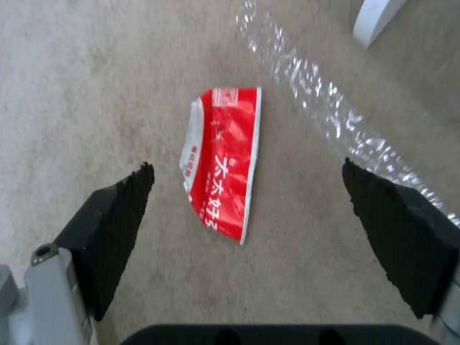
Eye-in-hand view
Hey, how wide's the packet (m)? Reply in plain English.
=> My estimate is 0.095 metres.
